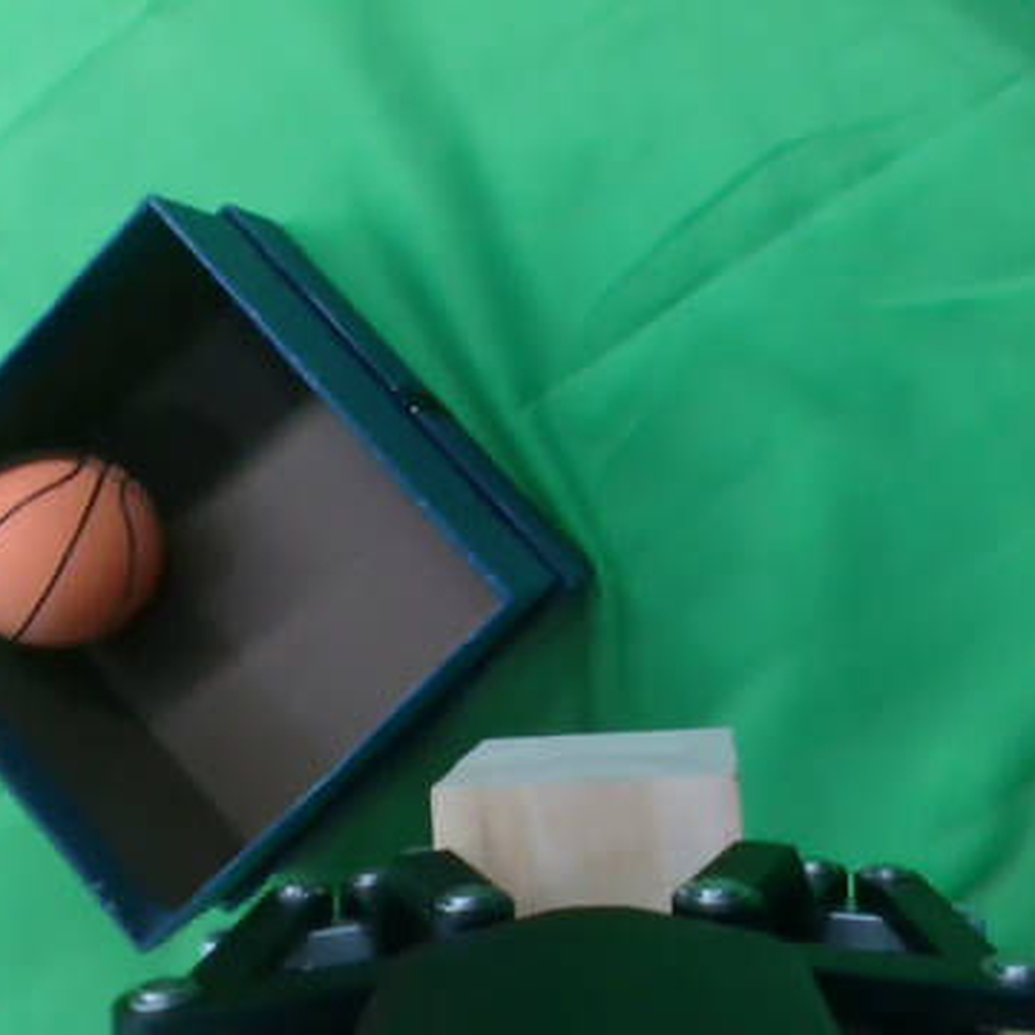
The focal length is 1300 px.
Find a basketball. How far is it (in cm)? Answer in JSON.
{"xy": [53, 527], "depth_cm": 37.6}
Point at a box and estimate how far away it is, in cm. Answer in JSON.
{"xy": [366, 562], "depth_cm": 41.7}
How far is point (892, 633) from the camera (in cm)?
39.2
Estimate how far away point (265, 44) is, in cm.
41.6
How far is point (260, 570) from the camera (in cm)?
42.3
